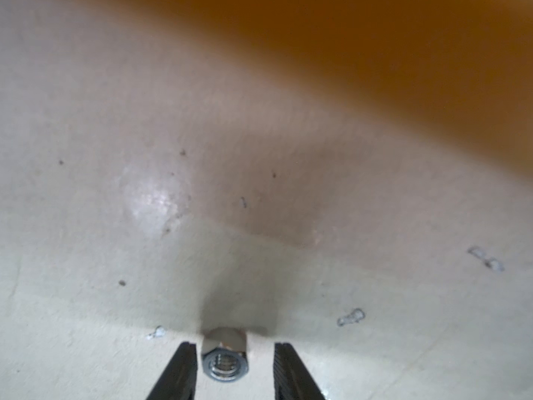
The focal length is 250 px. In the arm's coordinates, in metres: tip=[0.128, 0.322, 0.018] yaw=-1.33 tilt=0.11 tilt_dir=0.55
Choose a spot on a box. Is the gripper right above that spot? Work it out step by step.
Box: pixel (386, 69)
Going straight down, the gripper lands at: (236, 350)
Gap right in the picture ~ 0.040 m
Gap up in the picture ~ 0.091 m
Picture right, in the arm's axes = (cos(yaw), sin(yaw)) = (cos(-1.33), sin(-1.33)) = (0.238, -0.971)
Picture up, in the arm's axes = (-sin(yaw), cos(yaw)) = (0.971, 0.238)
Move = gap right * picture right + gap up * picture up = 0.040 * (0.238, -0.971) + 0.091 * (0.971, 0.238) = (0.098, -0.017) m
New position = tip + move = (0.128, 0.322) + (0.098, -0.017) = (0.226, 0.305) m
Distance to move = sqrt(0.098**2 + (-0.017)**2) = 0.099 m
Lined up (within 0.02 m)? 0.099 >= 0.02, so no
